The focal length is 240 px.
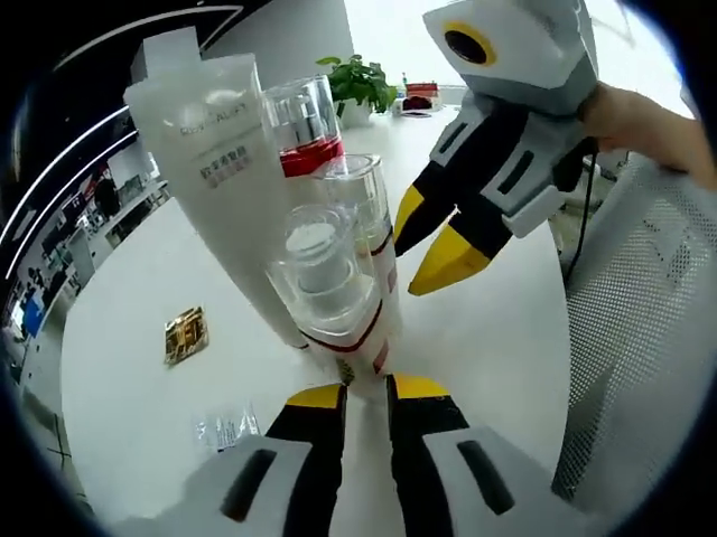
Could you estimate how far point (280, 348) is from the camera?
0.570ft

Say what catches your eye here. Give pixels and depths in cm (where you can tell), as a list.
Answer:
- clear wrapper [224,427]
- potted plant [361,81]: 67.0 cm
- red collar [312,159]: 10.6 cm
- small gold packet [186,335]: 19.2 cm
- tall white tube [213,145]: 6.4 cm

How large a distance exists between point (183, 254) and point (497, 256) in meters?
0.46

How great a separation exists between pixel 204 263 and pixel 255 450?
31.2 centimetres

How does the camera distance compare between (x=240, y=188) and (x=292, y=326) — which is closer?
(x=240, y=188)

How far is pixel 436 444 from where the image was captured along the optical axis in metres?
0.05

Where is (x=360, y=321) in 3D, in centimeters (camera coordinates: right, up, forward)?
(-0.1, -1.7, 7.3)

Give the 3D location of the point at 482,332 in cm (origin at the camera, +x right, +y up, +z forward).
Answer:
(8.8, -4.8, 15.6)

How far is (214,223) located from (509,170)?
129mm

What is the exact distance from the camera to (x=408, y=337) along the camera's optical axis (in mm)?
166

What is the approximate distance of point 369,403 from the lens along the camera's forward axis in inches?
5.30

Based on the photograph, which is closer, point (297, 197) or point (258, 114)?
point (258, 114)

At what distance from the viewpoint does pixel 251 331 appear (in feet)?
0.62

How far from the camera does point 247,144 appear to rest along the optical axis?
7.6 centimetres

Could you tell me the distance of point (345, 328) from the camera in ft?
0.23

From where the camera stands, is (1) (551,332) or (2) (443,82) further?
(2) (443,82)

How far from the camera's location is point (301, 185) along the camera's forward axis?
4.33 inches

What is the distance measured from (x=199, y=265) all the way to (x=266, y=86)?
2898mm
